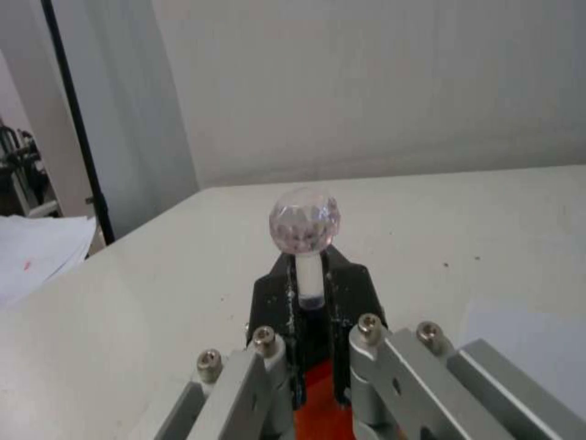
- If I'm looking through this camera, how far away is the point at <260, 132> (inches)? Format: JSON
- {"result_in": 18.3}
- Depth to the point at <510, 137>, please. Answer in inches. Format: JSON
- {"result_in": 13.3}
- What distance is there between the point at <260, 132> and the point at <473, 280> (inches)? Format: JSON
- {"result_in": 13.8}
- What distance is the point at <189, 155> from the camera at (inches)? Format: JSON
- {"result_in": 23.4}
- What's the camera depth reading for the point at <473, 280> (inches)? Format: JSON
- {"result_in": 7.3}
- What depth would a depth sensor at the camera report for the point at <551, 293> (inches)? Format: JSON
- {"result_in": 6.4}
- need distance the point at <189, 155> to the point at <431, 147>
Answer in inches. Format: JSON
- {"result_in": 17.5}
